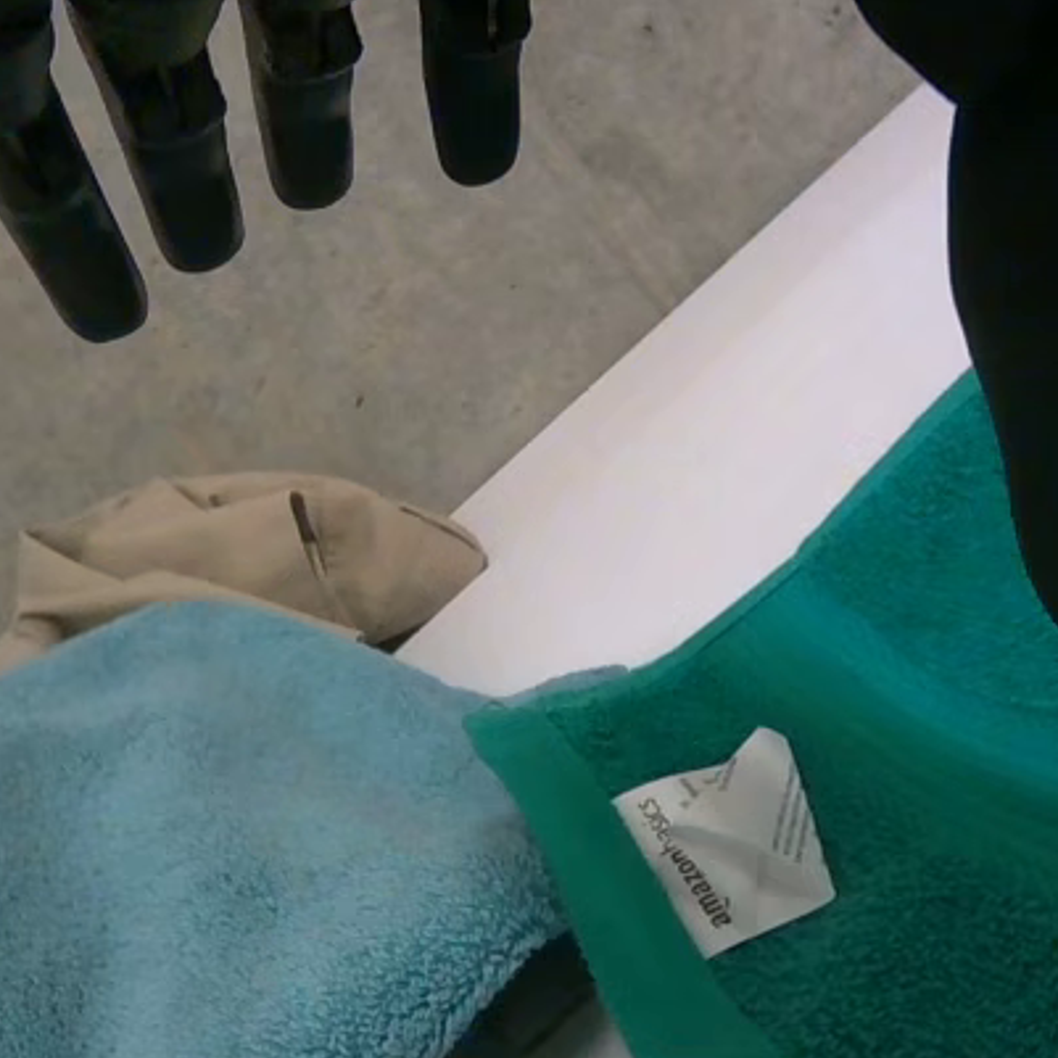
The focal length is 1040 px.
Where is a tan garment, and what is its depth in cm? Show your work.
Position in the image: (130, 560)
Edges: (16, 585), (476, 542)
Size in the image = √((476 - 16)² + (585 - 542)²) = 462 px
Real size ≈ 23.6 cm
Distance from the camera = focal length · real size / size in the image = 1040 · 23.6 / 462 = 53.1 cm
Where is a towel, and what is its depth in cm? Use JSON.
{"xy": [154, 908], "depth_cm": 22.4}
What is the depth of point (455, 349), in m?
0.706
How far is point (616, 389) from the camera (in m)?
0.670
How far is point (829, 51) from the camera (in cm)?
71.1
